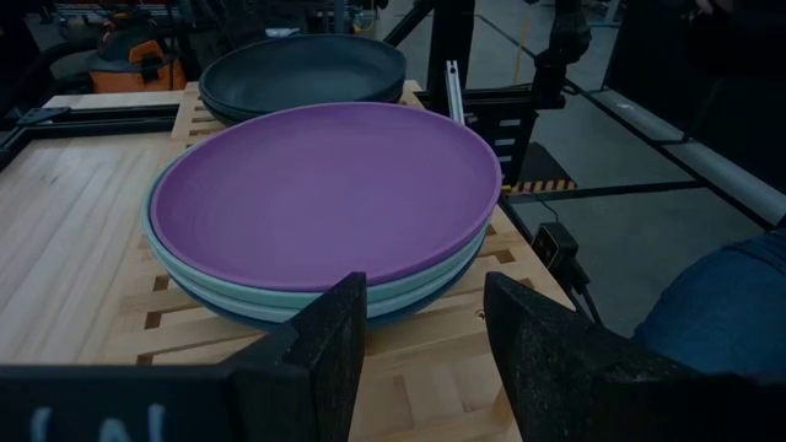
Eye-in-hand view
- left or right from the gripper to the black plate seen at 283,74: left
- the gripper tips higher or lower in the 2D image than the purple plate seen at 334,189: lower
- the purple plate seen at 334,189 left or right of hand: left
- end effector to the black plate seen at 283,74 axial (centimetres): 38.0
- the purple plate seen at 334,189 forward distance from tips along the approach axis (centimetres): 17.2
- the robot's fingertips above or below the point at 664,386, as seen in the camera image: above
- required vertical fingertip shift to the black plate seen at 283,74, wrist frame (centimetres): up: 6.3
